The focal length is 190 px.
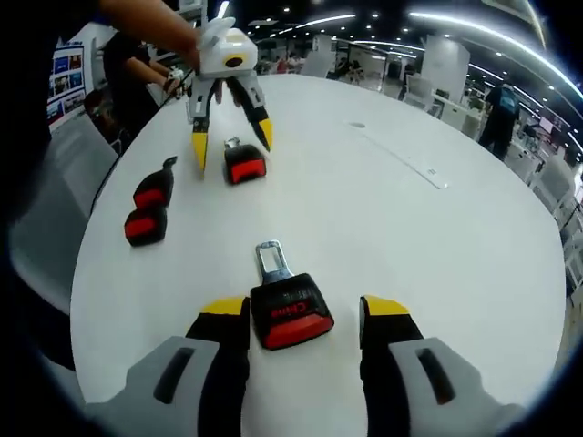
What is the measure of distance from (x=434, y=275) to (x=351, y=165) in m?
0.199

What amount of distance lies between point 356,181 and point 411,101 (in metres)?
3.007

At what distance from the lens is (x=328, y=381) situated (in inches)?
3.80

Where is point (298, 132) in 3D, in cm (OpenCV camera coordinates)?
(0.1, -17.5, 37.7)

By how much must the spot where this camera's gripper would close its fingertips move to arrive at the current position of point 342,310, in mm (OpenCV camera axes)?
(32, 13, 10)

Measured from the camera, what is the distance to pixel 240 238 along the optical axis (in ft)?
0.614

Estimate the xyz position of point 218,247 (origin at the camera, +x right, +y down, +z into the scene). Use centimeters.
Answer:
(-7.9, 3.1, 17.9)

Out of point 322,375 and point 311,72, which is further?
point 311,72

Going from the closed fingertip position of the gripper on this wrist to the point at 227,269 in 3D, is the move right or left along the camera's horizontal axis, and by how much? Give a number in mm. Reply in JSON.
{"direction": "left", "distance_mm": 67}

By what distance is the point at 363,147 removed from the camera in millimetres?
329

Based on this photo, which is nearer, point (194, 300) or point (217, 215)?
point (194, 300)

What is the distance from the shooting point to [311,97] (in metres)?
0.652

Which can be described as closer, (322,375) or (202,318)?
(202,318)

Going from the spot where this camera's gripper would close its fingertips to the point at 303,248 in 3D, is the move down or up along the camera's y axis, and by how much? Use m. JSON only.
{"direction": "up", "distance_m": 0.032}

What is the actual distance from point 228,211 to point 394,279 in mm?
189

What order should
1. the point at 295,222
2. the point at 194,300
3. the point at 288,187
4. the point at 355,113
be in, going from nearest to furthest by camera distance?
1. the point at 194,300
2. the point at 295,222
3. the point at 288,187
4. the point at 355,113

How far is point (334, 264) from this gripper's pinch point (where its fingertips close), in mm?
53

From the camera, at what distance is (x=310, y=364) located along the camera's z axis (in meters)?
0.107

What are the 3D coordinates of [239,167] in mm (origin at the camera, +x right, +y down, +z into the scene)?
(-73, -61, 228)

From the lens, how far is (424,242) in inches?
7.03

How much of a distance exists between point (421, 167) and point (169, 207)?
41.0 cm

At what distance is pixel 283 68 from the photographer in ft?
13.800

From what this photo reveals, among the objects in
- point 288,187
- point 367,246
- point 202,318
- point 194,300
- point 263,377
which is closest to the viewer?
point 202,318

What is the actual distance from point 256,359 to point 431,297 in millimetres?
157

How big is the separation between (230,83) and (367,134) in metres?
0.302

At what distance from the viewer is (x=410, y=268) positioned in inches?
6.26

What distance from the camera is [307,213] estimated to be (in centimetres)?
21.1
